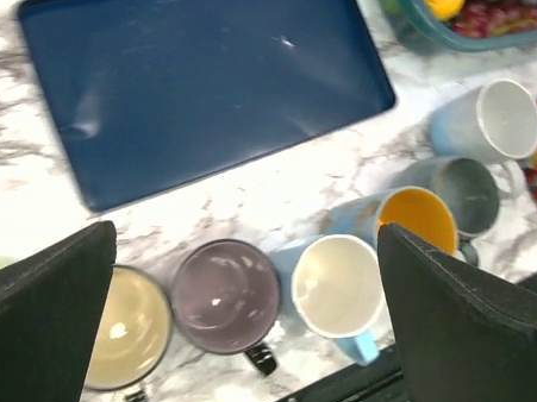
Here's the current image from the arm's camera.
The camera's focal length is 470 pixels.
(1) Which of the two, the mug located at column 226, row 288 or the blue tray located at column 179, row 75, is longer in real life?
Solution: the blue tray
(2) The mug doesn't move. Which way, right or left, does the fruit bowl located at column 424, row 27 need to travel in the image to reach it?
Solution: left
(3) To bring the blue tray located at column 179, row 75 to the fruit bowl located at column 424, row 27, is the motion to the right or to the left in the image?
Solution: right
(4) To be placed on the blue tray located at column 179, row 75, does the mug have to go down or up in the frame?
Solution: up
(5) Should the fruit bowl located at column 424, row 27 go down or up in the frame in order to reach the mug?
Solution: down
